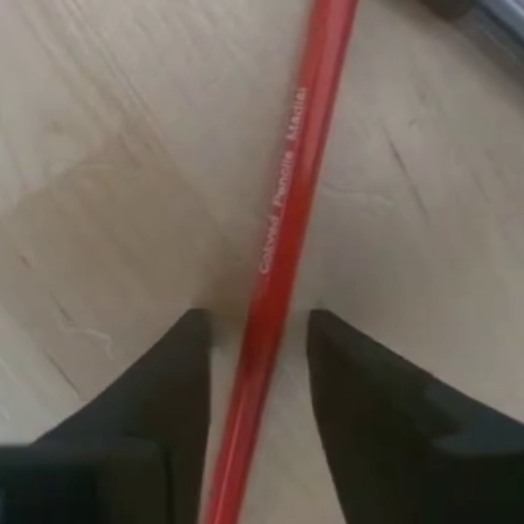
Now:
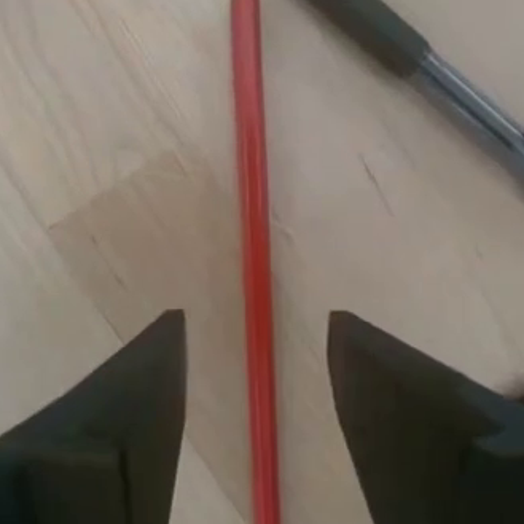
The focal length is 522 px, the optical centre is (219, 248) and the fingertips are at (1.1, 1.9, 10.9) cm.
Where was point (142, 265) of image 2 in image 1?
[92, 290]
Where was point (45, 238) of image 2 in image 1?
out of view
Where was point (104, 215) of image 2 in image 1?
[34, 226]
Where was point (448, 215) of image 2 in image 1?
[513, 209]
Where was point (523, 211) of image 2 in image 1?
out of view
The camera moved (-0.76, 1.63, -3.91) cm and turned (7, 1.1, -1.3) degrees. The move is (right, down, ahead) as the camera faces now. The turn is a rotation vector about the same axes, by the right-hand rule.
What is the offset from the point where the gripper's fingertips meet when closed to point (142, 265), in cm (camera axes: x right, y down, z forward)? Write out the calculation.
In image 1: (92, 290)
Lens distortion: small
Corrected for the turn = (92, 290) rotated by (-7, -1.1, 1.3) degrees = (77, 352)
Disparity in y = 352 − 265 = 87 px
Pixels from centre = 352 − 248 = 104 px
Depth = (focal length × move down − pixels from centre × move ahead) ÷ disparity = (522 × 1.63 − 104 × (-3.91)) ÷ 87 = (850.86 − (-406.64)) ÷ 87 = 1257.5 ÷ 87 = 14.5 cm
Right of the camera = (x − centre x) × depth ÷ focal length = (142 − 219) × 14.5 ÷ 522 = -2.1 cm
Down from the camera = (y − centre y) × depth ÷ focal length = (265 − 248) × 14.5 ÷ 522 = 0.5 cm
From the fingertips = (right, down, depth) − fingertips = (-2.1, 0.5, 14.5) − (1.1, 1.9, 10.9) = (-3.2, -1.4, 3.6) cm
If I closed now, would that point be between the fingertips? no
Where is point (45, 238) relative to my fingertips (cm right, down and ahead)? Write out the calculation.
In image 1: out of view, so can't triangulate
Depth by eye ≈ 14.3 cm
Right of the camera = (x − centre x) × depth ÷ focal length = (45 − 219) × 14.3 ÷ 522 = -4.8 cm
Down from the camera = (y − centre y) × depth ÷ focal length = (238 − 248) × 14.3 ÷ 522 = -0.3 cm
From the fingertips = (right, down, depth) − fingertips = (-4.8, -0.3, 14.3) − (1.1, 1.9, 10.9) = (-5.9, -2.2, 3.4) cm
If I closed now, would that point be between the fingertips? no
